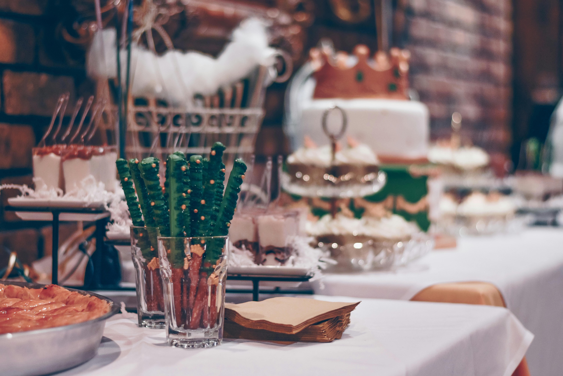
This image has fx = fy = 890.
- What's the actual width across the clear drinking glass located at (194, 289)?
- Around 6.9 centimetres
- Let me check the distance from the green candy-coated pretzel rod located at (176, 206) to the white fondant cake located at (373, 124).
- Around 89.7 centimetres
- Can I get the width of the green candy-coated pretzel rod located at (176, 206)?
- Around 1.9 centimetres
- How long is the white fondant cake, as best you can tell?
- Around 26.6 centimetres
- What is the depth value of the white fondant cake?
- Around 185.0 centimetres
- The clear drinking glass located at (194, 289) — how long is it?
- Around 12.5 centimetres
